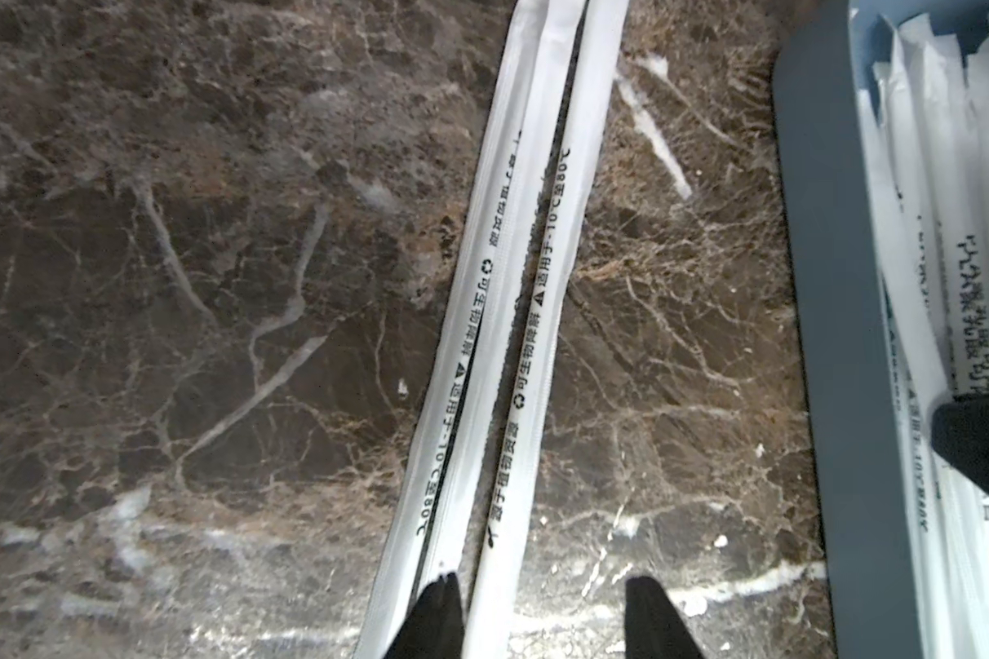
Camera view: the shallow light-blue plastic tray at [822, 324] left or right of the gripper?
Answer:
It's right for the shallow light-blue plastic tray at [822, 324].
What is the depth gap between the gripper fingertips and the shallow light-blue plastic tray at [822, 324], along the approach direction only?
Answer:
It's 9.0 centimetres.
